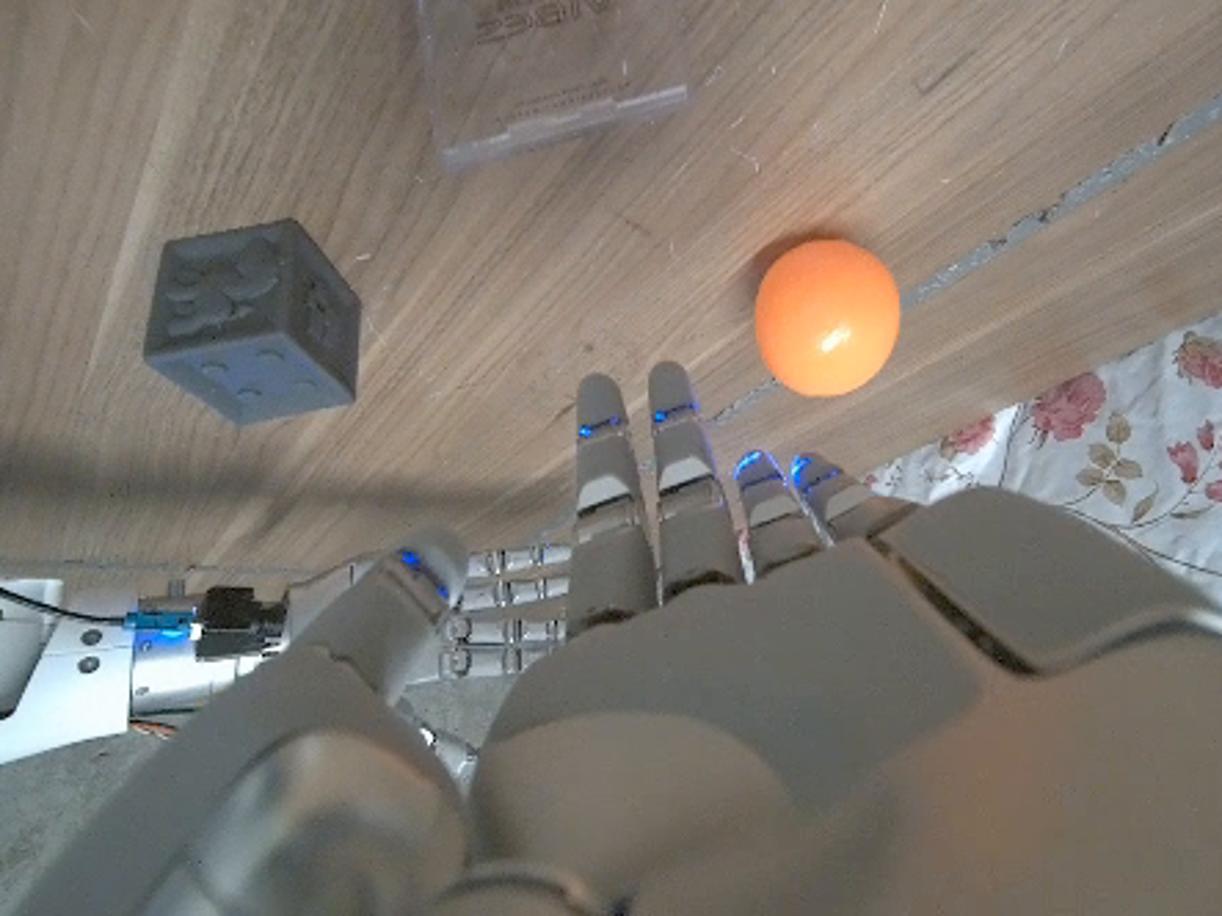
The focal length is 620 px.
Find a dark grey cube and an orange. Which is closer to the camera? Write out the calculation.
Dark grey cube: at (252, 340), depth ≈ 23.6 cm
Orange: at (828, 296), depth ≈ 29.7 cm
Comparison: 23.6 < 29.7
Closer: dark grey cube
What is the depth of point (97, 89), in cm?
20.1
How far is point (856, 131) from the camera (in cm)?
27.2
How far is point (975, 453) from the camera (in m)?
0.610
